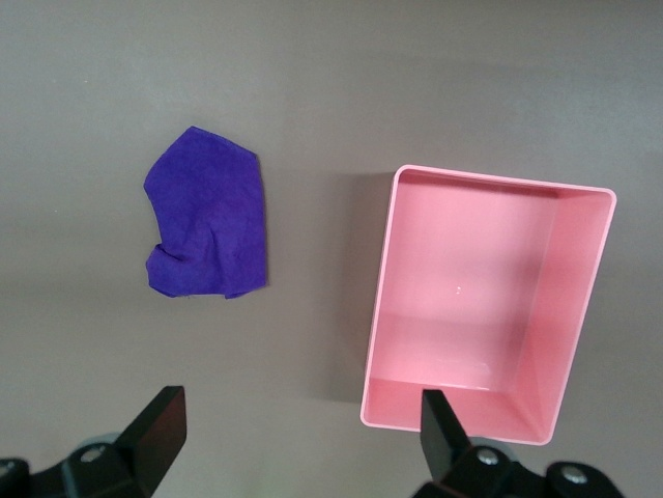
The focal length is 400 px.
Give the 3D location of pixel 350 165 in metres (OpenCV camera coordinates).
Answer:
(0.022, -0.112, 0.527)

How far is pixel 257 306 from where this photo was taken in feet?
1.895

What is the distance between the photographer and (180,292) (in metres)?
0.553

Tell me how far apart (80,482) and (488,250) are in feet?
1.735

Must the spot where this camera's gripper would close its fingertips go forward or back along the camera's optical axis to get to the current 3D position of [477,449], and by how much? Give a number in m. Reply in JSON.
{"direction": "back", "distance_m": 0.056}

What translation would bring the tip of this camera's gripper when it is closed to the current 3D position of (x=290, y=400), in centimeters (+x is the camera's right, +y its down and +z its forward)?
(-5.6, 17.0, 44.7)

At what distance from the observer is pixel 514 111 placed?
50.5 centimetres

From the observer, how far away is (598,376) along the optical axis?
585mm

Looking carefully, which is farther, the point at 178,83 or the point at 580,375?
the point at 580,375

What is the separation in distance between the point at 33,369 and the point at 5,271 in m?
0.158

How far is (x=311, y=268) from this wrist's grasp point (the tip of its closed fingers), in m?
0.400

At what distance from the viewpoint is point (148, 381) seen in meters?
0.611

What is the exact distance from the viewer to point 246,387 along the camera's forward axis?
0.608 meters

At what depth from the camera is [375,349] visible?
0.587 meters

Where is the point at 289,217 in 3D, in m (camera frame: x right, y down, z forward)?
(-0.061, -0.045, 0.546)

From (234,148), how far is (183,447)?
0.474 meters

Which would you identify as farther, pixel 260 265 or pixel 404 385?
pixel 404 385

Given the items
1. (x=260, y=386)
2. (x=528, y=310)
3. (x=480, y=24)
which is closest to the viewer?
(x=480, y=24)

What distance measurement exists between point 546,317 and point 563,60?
1.072 ft

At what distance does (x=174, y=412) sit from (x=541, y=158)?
0.528m

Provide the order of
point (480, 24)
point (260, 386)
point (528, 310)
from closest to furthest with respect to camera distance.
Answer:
point (480, 24) → point (528, 310) → point (260, 386)

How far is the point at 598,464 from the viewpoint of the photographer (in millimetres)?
619

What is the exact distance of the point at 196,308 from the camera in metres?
0.582

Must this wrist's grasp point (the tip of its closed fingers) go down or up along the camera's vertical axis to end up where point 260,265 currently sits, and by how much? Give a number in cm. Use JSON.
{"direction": "up", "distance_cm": 4.0}

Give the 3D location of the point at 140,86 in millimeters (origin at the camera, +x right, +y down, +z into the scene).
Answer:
(-250, -211, 512)

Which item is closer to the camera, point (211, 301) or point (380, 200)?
point (380, 200)

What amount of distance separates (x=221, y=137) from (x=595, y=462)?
2.419 ft
